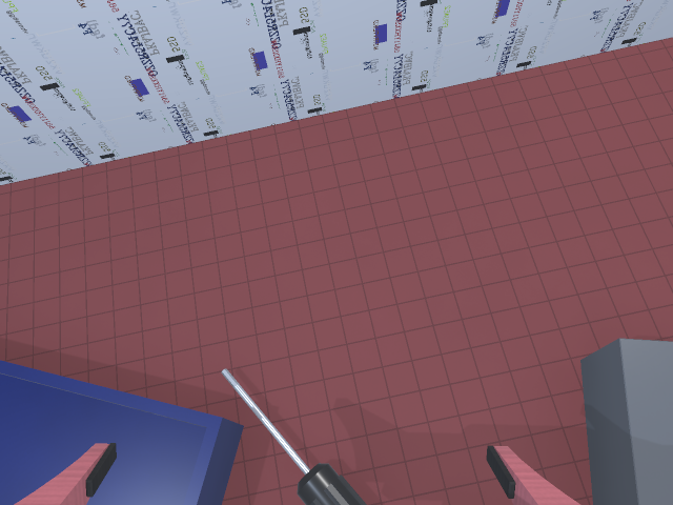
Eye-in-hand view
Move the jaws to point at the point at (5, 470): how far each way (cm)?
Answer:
Left: 14.2 cm and down: 7.1 cm.
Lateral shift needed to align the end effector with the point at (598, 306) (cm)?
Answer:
Right: 14.2 cm.
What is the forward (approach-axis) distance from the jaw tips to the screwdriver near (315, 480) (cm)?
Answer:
About 7.5 cm.
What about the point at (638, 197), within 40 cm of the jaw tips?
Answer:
Yes.
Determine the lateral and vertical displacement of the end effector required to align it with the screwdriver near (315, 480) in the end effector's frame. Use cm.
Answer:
Right: 0.4 cm and down: 5.8 cm.
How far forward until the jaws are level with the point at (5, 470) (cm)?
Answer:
About 10.5 cm.
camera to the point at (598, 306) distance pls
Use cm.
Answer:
About 26.6 cm.
